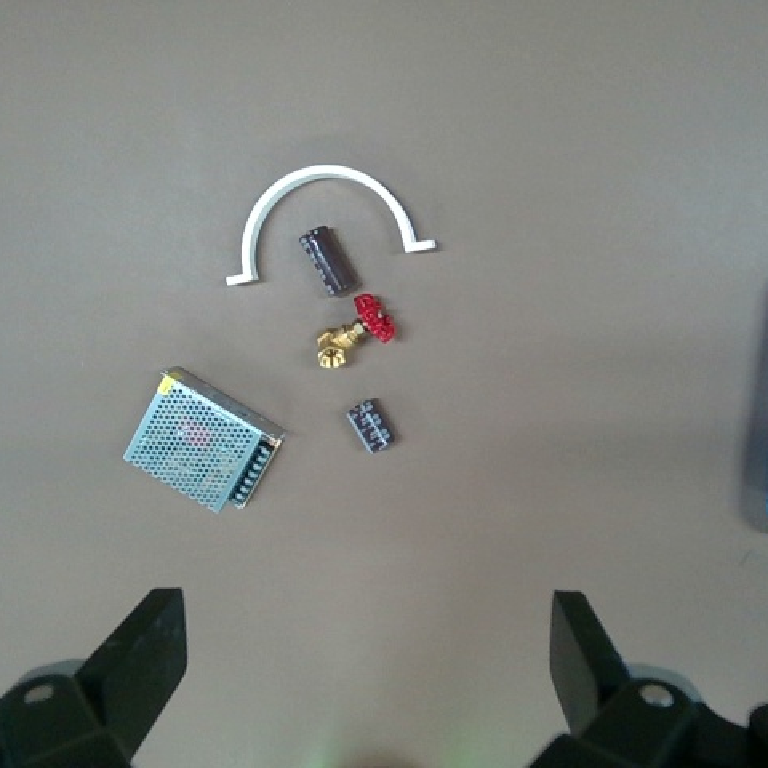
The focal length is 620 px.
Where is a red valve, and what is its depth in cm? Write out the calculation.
Pixel: (375, 319)
Endpoints: (359, 296), (389, 339)
Size in the image = √((389 − 359)² + (339 − 296)²) = 52 px
Actual size ≈ 4.8 cm
Depth = focal length × actual size / size in the image = 620 × 4.8 / 52 = 57.2 cm
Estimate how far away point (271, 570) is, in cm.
66.4
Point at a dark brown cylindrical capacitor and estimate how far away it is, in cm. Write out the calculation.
Pixel: (325, 252)
Endpoints: (313, 231), (347, 293)
Size in the image = √((347 − 313)² + (293 − 231)²) = 71 px
Actual size ≈ 6.4 cm
Depth = focal length × actual size / size in the image = 620 × 6.4 / 71 = 55.9 cm
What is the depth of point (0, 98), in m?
0.591
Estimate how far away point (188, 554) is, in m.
0.666
